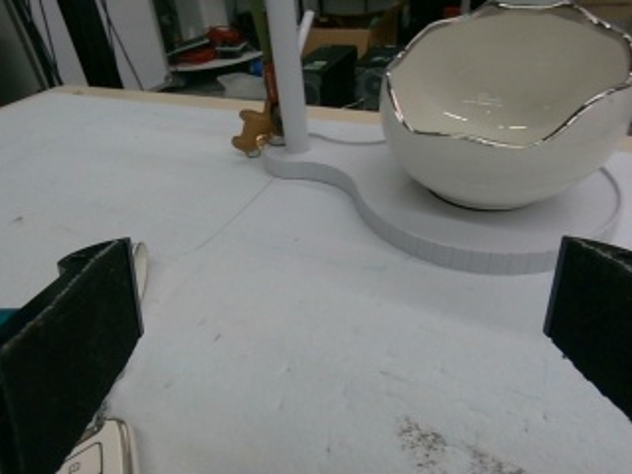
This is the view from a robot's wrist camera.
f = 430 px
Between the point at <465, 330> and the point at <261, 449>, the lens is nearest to the point at <261, 449>.
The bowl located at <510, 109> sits 29.4 centimeters from the camera.
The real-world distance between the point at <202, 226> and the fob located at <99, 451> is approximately 16.7 centimeters.
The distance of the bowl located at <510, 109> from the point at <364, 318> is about 18.1 centimeters.
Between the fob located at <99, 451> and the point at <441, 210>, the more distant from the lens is the point at <441, 210>.
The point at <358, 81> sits 170.9 centimeters from the camera.
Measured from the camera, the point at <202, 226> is 29.9 centimeters away.
